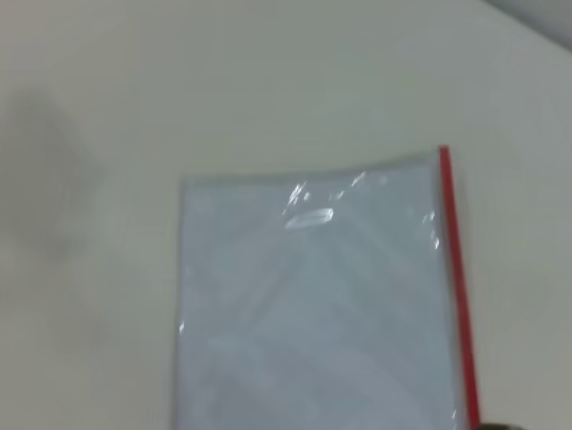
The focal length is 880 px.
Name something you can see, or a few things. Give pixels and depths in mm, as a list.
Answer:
- zipper (458,296): 697 mm
- bag (317,368): 682 mm

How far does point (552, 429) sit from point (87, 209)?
42.1 centimetres

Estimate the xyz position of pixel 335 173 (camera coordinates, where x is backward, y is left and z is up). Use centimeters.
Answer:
(-76.0, -4.3, 3.6)

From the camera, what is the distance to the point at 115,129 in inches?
31.58

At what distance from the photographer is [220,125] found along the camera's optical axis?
79.5 centimetres

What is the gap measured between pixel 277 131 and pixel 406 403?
269 millimetres

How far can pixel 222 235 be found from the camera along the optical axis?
2.436 ft

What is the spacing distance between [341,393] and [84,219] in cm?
26.9

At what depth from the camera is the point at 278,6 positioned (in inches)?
33.46

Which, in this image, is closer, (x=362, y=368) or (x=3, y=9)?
(x=362, y=368)

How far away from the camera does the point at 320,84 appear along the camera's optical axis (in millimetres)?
805

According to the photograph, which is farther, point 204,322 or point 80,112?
point 80,112

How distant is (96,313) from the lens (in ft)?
2.367

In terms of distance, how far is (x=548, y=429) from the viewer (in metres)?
0.645

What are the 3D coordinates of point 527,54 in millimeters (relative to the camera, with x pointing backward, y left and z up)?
(-799, -219, 146)

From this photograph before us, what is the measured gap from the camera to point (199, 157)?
2.561 ft

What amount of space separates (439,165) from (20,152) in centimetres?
37.0
